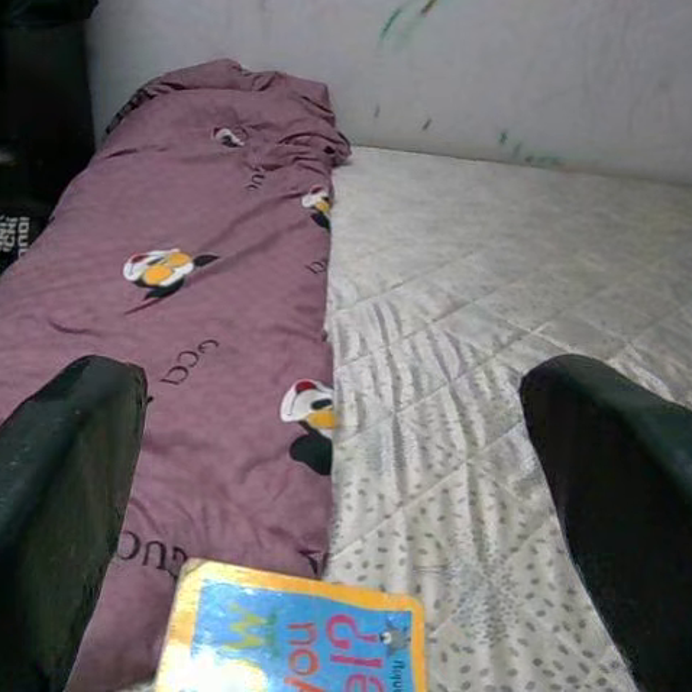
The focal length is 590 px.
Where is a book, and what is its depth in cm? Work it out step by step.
Location: (291, 649)
Edge pixels: (168, 626), (423, 626)
Apparent size = 423 - 168 = 255 px
Physical size: about 18.1 cm
Distance from the camera = focal length * physical size / apparent size = 590 * 18.1 / 255 = 41.9 cm
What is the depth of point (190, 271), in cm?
79.7
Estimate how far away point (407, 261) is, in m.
0.93
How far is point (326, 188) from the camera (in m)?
1.06
